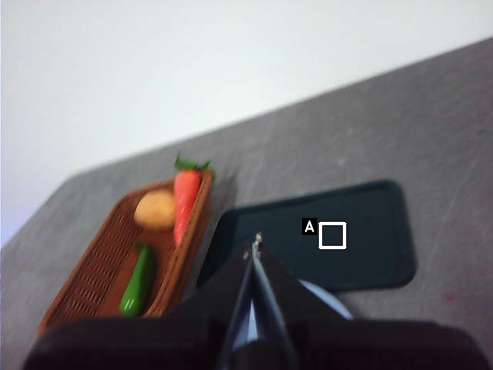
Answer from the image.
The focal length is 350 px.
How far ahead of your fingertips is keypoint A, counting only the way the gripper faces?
0.253 m
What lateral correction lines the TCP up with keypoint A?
right 0.097 m
